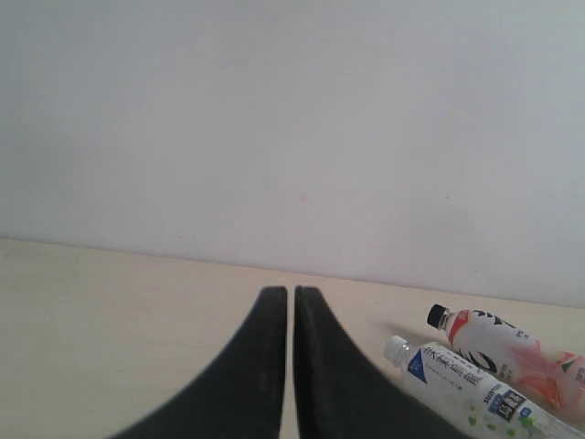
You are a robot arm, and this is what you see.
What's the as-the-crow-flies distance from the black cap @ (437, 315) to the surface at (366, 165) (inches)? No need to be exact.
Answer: They're about 9 in apart.
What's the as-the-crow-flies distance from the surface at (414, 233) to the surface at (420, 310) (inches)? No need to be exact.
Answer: They're about 5 in apart.
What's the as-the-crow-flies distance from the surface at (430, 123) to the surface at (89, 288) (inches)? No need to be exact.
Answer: They're about 20 in apart.
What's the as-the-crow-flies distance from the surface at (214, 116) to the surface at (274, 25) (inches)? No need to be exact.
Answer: They're about 6 in apart.
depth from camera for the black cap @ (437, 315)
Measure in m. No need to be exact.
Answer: Roughly 0.61 m.
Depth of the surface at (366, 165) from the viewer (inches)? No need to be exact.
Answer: Close to 27 in.
